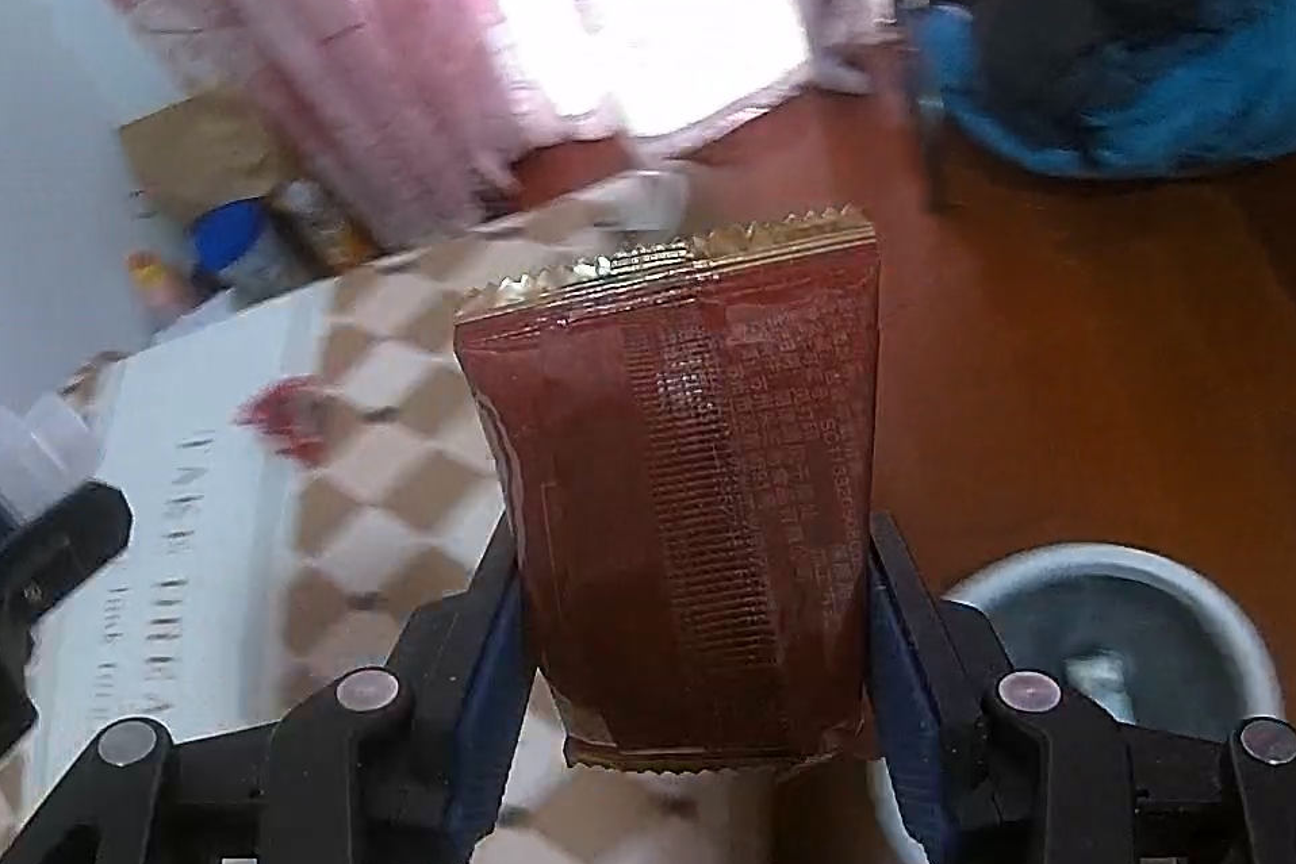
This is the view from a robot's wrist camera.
The width of the red wrapper is 46 mm.
